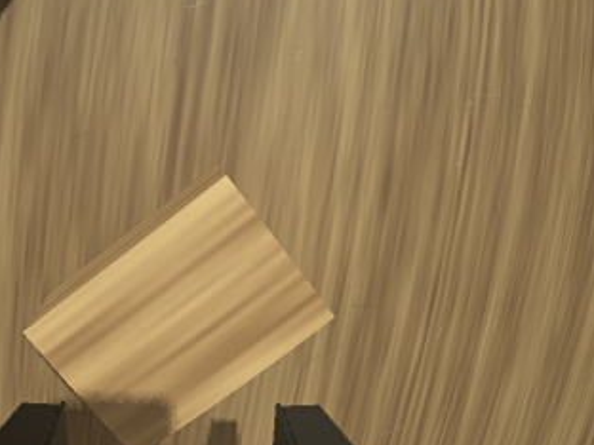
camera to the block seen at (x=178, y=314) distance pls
0.139 meters or so.

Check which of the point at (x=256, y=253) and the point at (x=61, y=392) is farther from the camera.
The more distant is the point at (x=61, y=392).

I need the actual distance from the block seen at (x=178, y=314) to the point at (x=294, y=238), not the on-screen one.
Just about 0.047 meters.

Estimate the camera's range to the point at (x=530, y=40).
About 0.179 meters from the camera.

